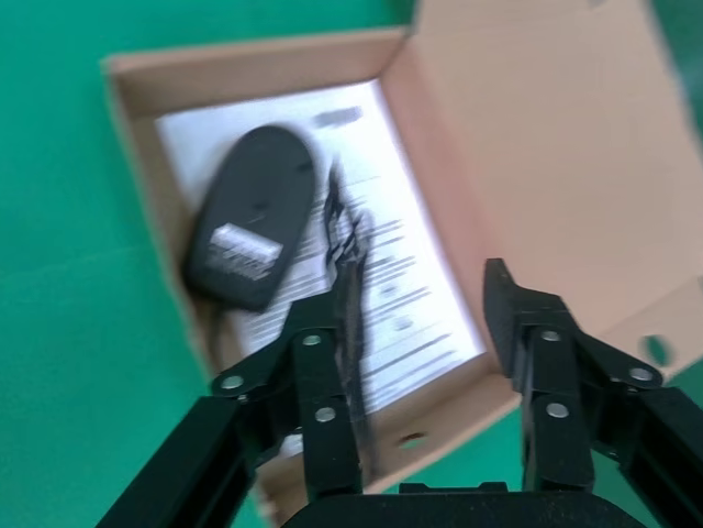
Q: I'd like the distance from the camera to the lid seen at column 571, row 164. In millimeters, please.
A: 295 millimeters
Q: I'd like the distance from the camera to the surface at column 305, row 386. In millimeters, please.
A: 103 millimeters
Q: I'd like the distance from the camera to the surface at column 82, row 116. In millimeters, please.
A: 272 millimeters
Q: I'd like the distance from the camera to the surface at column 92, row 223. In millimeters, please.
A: 263 millimeters
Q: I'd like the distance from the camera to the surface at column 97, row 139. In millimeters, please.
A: 272 millimeters
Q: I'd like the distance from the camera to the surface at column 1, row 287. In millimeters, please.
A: 243 millimeters
